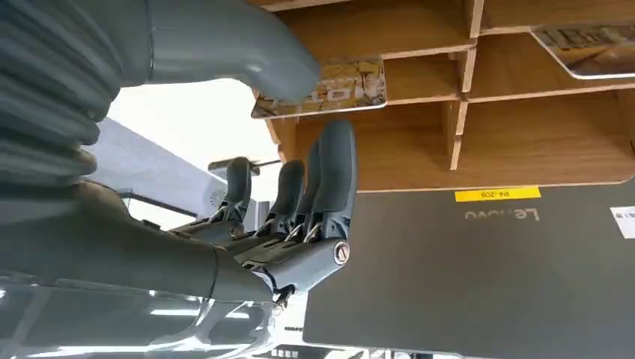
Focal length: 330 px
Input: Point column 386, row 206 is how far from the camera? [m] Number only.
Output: 0.347
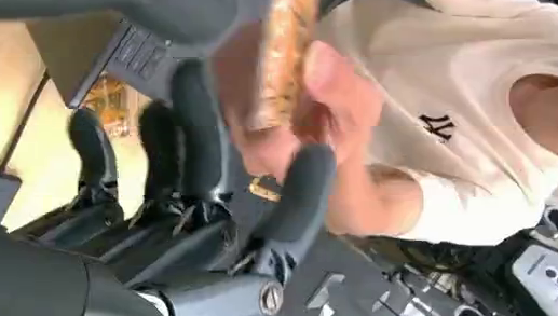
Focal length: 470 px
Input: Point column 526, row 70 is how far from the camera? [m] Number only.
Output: 0.715
